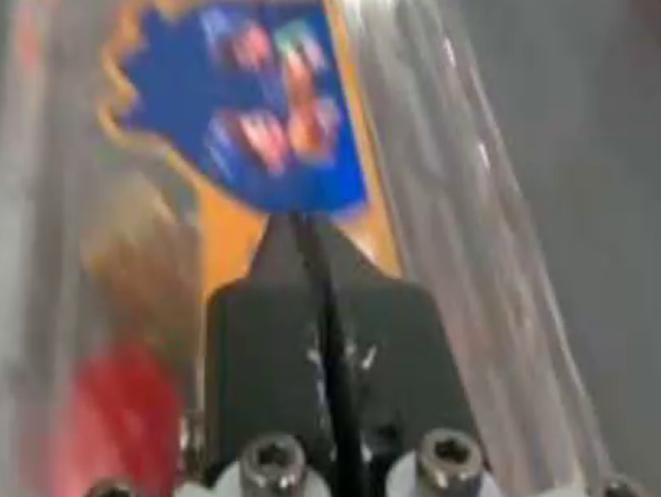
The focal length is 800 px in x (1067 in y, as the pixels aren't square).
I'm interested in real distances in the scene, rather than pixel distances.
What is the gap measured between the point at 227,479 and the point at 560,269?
6.54 inches

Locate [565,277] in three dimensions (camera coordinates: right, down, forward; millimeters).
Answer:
(66, 6, 239)

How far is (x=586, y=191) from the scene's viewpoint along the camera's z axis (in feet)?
0.871

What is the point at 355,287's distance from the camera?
125 mm

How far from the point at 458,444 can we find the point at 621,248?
170 mm

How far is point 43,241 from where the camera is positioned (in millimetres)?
183

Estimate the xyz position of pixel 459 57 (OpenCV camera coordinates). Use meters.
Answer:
(0.043, -0.049, 0.284)

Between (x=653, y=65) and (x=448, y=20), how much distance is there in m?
0.090

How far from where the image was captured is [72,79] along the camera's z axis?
216 mm

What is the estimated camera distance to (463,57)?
28.6 cm

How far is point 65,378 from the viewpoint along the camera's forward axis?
164 millimetres

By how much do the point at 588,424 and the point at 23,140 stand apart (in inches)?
6.06

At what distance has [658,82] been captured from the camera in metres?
0.322

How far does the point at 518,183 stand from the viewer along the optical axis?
0.840 feet

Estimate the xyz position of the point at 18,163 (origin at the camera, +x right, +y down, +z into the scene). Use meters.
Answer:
(-0.079, -0.016, 0.193)

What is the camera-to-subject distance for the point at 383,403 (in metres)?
0.107

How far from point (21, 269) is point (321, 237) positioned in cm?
8.0
